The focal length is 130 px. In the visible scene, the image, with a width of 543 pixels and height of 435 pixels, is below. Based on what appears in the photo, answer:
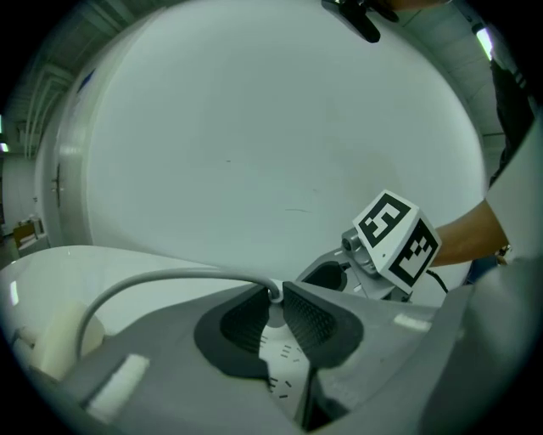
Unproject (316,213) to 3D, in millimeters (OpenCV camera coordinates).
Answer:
(95, -8, 276)

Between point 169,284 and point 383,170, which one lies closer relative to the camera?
point 169,284

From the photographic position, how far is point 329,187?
0.266 metres

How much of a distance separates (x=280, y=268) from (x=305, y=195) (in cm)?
18.1

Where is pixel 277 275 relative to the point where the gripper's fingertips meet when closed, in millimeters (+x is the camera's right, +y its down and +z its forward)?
(2, 93, 195)

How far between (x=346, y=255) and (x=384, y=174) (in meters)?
0.276

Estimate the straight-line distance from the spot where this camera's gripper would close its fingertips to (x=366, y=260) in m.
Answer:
0.090

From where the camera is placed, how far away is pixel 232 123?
228 millimetres

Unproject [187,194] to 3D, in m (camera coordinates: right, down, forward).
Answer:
(-0.191, -0.052, 0.254)

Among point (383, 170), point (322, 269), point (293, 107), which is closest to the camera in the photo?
point (322, 269)

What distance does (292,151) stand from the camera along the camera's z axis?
24.7 centimetres

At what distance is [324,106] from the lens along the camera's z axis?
226mm

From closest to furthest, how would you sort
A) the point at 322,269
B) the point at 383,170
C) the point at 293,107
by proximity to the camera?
the point at 322,269, the point at 293,107, the point at 383,170

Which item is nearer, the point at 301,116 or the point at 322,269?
the point at 322,269

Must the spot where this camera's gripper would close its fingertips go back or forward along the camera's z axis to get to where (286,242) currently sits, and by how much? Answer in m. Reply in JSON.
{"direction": "forward", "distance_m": 0.178}

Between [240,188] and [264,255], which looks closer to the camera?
[240,188]

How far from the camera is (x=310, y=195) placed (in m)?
0.268

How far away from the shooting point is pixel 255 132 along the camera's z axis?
9.28 inches

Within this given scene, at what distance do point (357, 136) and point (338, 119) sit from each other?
6.0 cm

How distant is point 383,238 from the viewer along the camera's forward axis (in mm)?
91

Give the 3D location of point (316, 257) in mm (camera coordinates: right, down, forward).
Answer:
(108, 100, 299)

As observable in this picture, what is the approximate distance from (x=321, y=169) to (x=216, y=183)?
0.225m

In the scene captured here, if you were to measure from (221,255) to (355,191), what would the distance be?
354mm

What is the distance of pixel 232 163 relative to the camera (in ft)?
0.810

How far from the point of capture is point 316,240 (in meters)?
0.290

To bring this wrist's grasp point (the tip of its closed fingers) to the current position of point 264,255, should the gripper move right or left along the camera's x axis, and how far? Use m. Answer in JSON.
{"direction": "left", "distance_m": 0.029}

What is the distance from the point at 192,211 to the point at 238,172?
13.8cm
